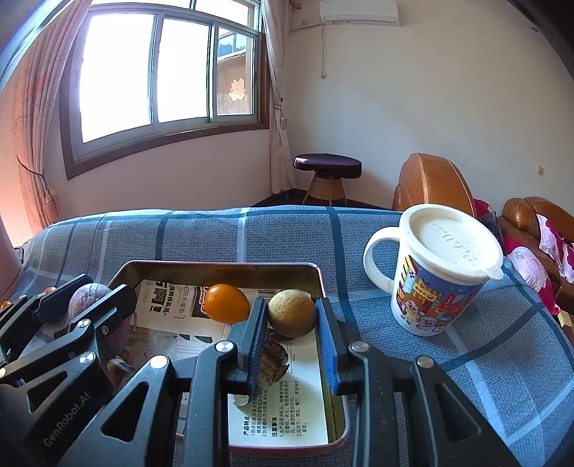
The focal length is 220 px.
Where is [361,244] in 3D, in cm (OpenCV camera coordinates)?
(8.0, -0.3, 23.6)

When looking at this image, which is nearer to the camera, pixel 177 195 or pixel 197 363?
pixel 197 363

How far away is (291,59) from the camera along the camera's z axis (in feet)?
5.750

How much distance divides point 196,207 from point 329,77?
71.91 inches

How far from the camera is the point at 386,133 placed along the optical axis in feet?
5.921

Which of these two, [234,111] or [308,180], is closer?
[234,111]

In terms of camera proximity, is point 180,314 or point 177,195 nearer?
point 180,314

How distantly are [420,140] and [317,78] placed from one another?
1227 millimetres

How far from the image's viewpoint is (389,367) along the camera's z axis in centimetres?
6.1

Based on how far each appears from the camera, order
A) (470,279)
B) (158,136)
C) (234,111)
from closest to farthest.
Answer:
(470,279) → (158,136) → (234,111)

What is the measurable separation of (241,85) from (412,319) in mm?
2202

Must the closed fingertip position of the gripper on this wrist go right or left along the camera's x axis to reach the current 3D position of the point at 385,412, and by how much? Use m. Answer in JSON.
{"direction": "right", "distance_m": 0.025}

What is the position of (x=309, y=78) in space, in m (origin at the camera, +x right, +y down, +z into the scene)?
(0.212, -1.773, 1.821)

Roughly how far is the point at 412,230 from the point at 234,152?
1.832m

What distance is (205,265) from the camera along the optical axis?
0.194 metres

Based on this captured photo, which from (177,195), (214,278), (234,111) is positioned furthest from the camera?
(234,111)

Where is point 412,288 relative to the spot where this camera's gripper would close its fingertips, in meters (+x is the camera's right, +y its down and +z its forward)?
(0.097, -0.004, 0.026)

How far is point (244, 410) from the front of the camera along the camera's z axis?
122mm

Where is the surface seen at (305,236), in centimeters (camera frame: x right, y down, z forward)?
(1.8, -1.1, 23.9)

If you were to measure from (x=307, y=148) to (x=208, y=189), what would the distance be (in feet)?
4.023

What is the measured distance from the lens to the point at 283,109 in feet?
6.873

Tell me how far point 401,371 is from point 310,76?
2.536 meters

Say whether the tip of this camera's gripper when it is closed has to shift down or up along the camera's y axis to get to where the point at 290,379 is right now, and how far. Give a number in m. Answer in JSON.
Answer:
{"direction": "down", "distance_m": 0.063}

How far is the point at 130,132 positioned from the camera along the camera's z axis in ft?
2.981

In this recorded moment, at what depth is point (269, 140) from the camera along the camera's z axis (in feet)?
6.747

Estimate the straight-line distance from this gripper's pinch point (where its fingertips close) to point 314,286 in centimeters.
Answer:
7.7

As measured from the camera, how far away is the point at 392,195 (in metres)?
2.098
